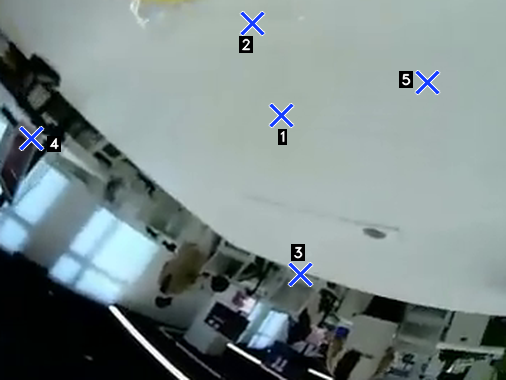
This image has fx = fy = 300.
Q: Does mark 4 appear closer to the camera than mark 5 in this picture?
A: No
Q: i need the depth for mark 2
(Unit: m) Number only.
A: 0.195
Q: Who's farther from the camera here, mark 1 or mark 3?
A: mark 3
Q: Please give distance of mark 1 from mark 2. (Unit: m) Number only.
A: 0.107
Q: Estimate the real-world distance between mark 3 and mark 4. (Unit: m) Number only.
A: 2.403
